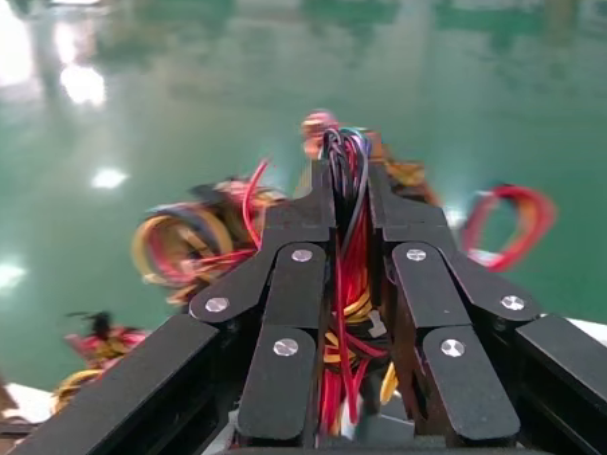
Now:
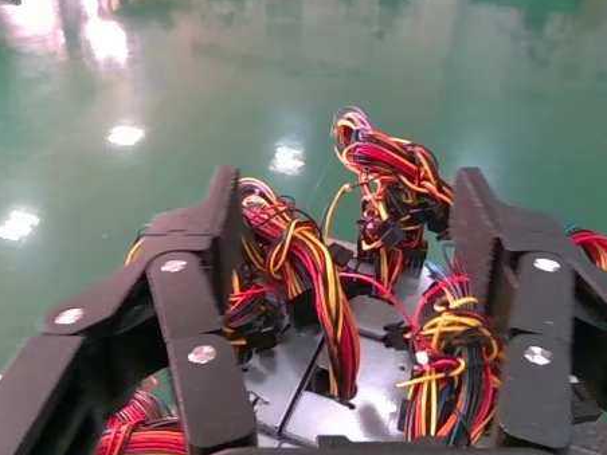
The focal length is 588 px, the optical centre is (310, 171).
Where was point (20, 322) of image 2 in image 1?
[18, 360]
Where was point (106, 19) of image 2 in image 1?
[83, 65]
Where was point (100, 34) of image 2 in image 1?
[76, 80]
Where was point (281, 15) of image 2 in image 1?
[255, 51]
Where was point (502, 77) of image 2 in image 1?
[473, 96]
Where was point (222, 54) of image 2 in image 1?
[200, 91]
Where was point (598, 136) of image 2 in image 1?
[567, 146]
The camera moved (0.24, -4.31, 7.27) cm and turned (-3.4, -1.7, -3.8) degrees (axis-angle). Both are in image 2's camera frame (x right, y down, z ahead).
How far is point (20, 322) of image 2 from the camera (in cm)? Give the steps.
Same point in image 1: (18, 360)
Lens distortion: small
With the camera's turn undone = (18, 360) rotated by (3.4, 1.7, 3.8) degrees = (34, 301)
Shift in y = 301 − 322 = -21 px
Pixels from centre = 301 − 171 = 130 px
Depth = (focal length × move down − pixels from centre × move ahead) ÷ shift = (588 × (-4.31) − 130 × 7.27) ÷ (-21) = (-2534.28 − 945.1) ÷ (-21) = -3479.38 ÷ (-21) = 165.7 cm
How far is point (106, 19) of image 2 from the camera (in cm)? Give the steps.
Same point in image 1: (83, 65)
Lens distortion: small
With the camera's turn undone = (83, 65) rotated by (3.4, 1.7, 3.8) degrees = (109, 16)
Shift in x = 109 − 106 = 3 px, too small to triangulate
Depth ≈ 368.3 cm
